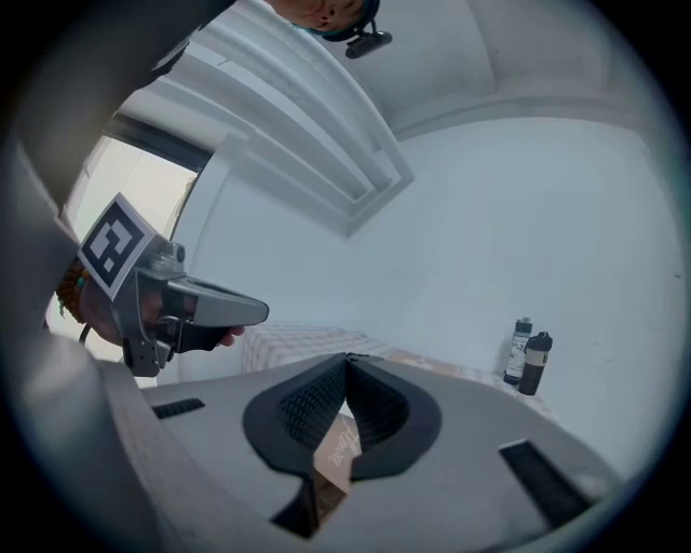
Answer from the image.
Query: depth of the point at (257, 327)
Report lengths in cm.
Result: Estimated at 74.1 cm.
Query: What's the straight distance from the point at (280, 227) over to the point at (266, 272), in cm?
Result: Straight line: 28.5 cm.
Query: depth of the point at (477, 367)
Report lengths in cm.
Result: The camera is 56.2 cm from the point at (477, 367).
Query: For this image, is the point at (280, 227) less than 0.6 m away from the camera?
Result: no
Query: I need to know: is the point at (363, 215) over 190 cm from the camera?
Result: no
